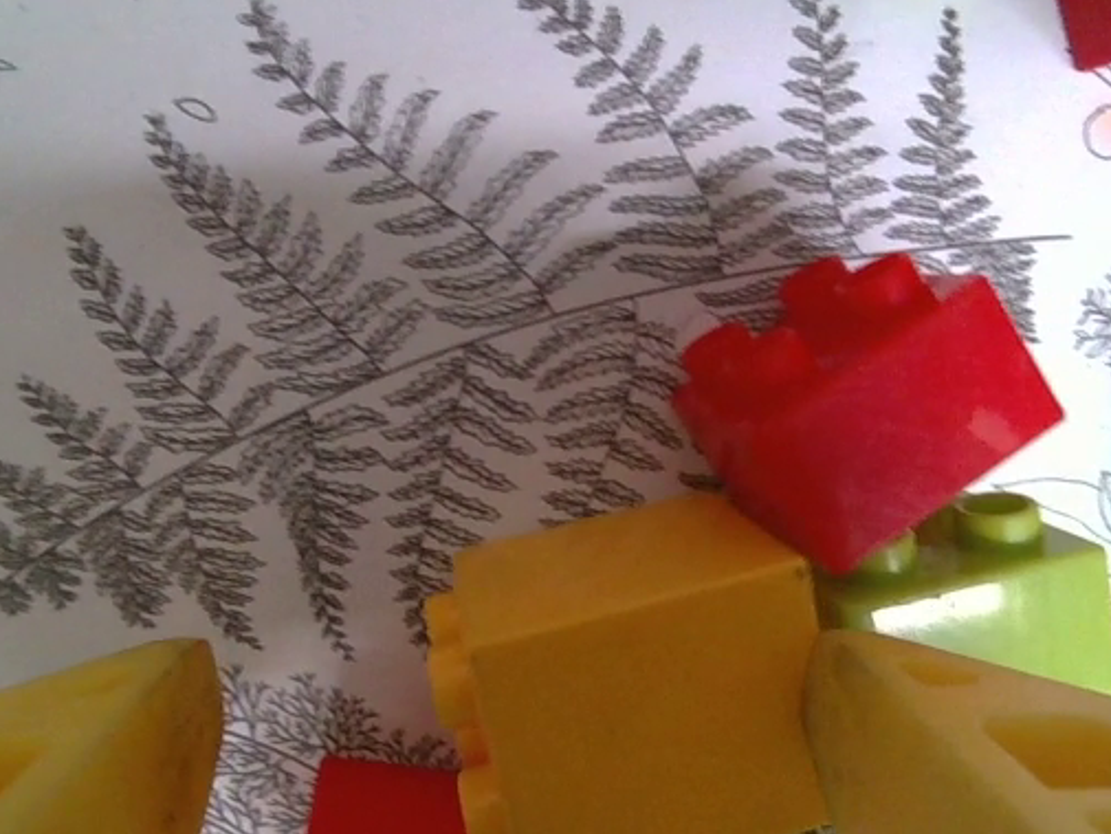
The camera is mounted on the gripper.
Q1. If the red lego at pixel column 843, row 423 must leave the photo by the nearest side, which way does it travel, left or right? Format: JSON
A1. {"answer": "right"}

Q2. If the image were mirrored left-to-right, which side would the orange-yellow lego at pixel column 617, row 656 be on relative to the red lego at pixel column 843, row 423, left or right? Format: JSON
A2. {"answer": "right"}

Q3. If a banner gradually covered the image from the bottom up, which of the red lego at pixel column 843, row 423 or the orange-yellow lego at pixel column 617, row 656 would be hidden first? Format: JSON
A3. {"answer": "the orange-yellow lego"}

